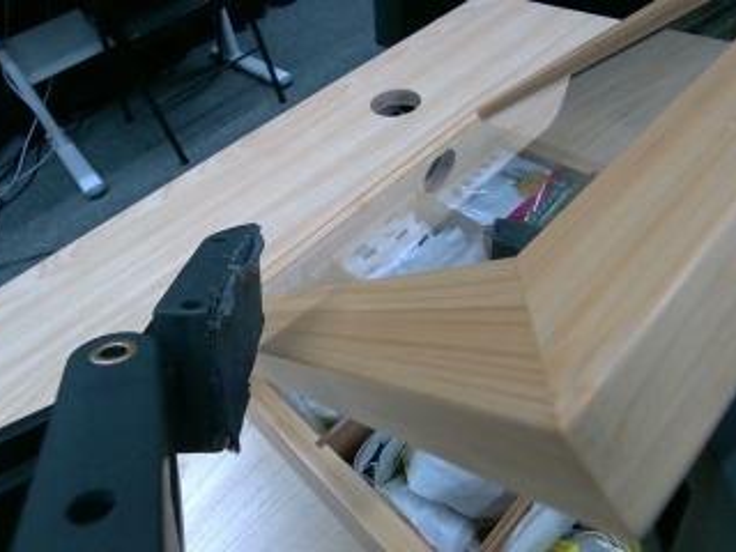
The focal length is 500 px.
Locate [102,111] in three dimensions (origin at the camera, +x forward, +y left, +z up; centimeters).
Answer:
(195.1, 107.2, 66.3)

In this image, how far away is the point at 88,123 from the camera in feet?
6.265

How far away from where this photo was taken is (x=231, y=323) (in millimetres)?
94

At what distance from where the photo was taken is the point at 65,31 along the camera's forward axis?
1596mm

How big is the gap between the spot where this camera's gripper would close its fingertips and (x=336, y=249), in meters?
0.165

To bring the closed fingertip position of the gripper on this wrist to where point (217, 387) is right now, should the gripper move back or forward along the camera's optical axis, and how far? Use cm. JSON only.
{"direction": "back", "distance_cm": 2.1}

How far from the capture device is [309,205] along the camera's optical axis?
0.411 metres

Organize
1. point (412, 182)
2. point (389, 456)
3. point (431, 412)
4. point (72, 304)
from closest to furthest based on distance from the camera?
point (431, 412) → point (389, 456) → point (412, 182) → point (72, 304)

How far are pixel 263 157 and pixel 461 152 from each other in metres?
0.219

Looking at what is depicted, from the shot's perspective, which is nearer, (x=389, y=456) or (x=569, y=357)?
(x=569, y=357)

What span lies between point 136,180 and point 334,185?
142.1 centimetres

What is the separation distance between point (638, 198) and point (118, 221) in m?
0.438

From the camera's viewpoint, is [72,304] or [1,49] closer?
[72,304]

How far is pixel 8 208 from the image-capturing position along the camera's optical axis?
1.600 m

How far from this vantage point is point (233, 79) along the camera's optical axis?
6.531 feet

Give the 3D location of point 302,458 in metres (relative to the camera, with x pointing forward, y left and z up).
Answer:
(0.198, 0.026, -0.073)

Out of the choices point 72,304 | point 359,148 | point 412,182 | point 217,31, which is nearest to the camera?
point 412,182

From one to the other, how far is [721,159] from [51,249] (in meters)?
1.685

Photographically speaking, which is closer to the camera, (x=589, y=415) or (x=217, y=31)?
(x=589, y=415)

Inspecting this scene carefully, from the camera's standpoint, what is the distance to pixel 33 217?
1552mm

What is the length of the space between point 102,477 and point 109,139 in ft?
6.738

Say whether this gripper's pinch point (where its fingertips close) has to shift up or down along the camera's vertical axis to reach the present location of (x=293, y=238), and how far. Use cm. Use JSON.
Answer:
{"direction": "up", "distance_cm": 2.5}

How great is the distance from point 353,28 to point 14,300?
2080 millimetres

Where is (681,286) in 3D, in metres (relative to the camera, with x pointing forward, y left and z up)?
(0.060, -0.037, -0.001)

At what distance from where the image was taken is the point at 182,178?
459 mm

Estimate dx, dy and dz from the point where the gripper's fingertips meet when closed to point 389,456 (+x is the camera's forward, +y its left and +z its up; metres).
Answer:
(0.095, -0.009, -0.078)

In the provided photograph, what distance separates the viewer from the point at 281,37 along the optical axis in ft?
7.131
